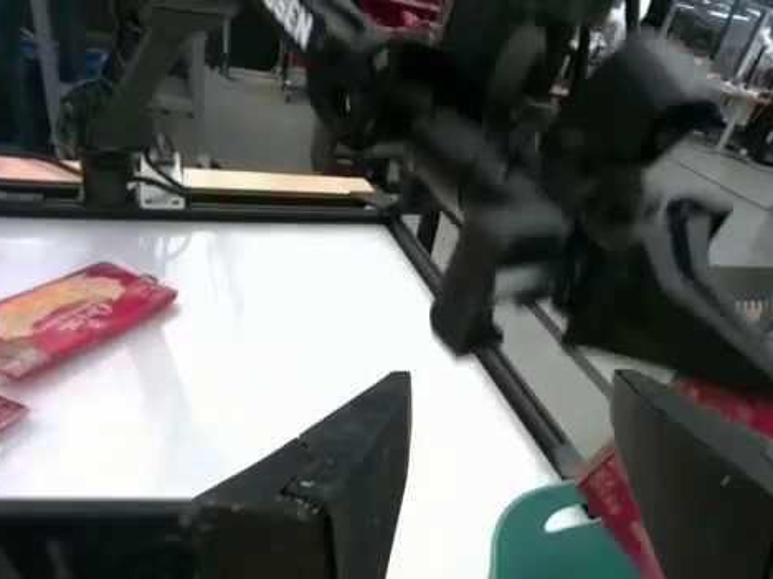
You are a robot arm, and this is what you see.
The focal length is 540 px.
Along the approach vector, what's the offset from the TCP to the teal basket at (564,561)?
16.3cm
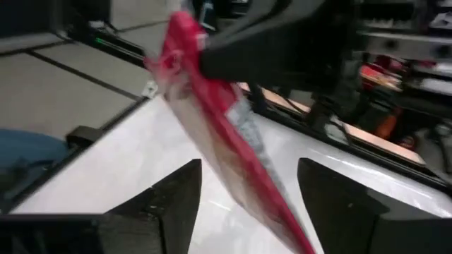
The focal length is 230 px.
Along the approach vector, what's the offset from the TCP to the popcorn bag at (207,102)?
1.0cm
